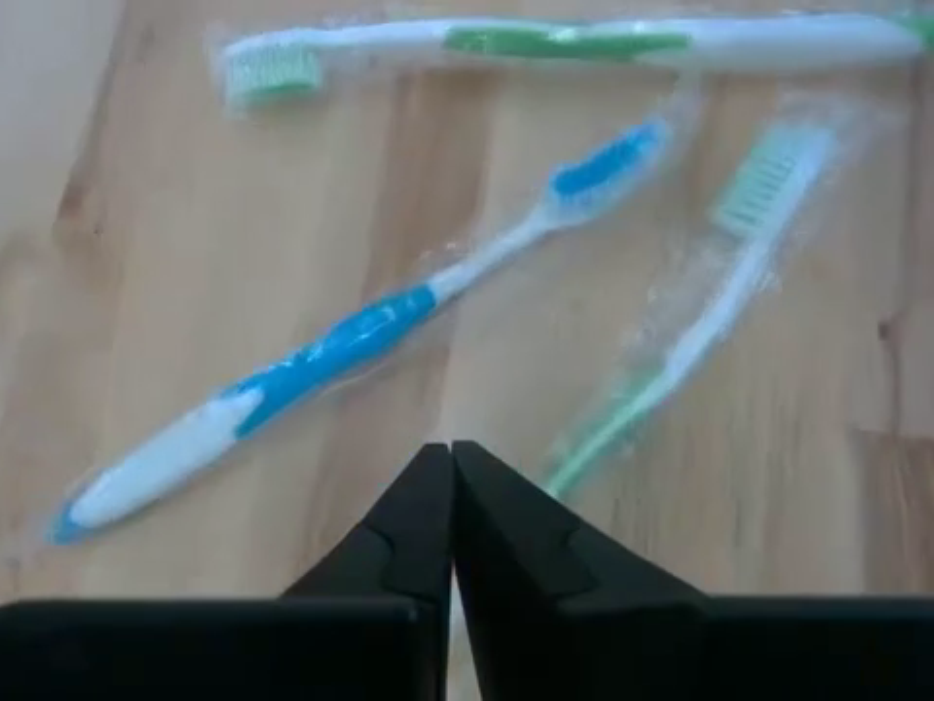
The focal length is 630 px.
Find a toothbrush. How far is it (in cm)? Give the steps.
Position in the image: (594, 184)
Edge pixels: (49, 535), (681, 126)
Span in pixels = √((681 − 49)² + (535 − 126)²) = 753 px
Physical span ≈ 19.9 cm
Distance = focal length × physical span / span in pixels = 630 × 19.9 / 753 = 16.6 cm
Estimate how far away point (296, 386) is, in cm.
16.1
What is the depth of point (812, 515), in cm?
13.6
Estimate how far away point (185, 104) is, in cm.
19.5
